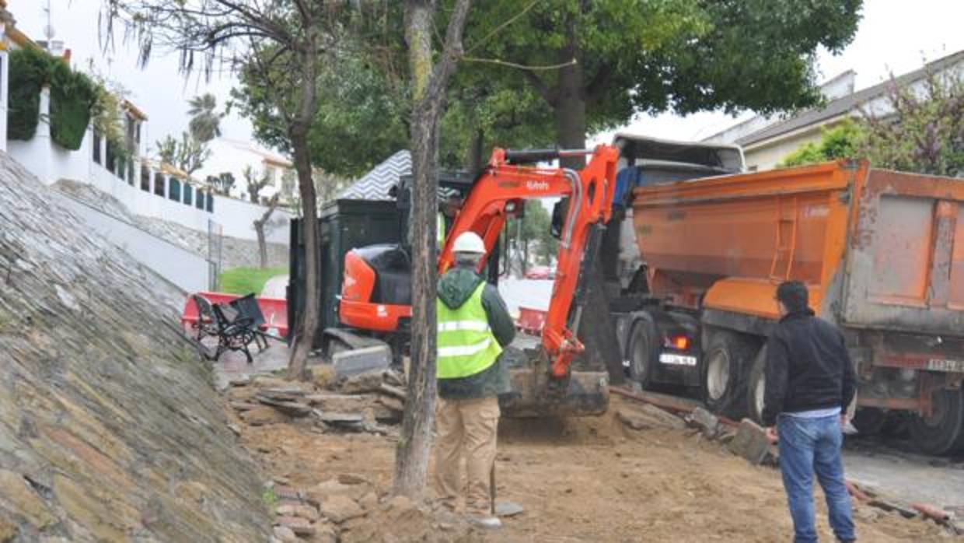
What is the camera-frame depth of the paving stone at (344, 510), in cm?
552.0
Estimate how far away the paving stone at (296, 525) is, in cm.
502.0
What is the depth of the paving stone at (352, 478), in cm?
658.8
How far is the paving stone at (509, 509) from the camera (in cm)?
642.8
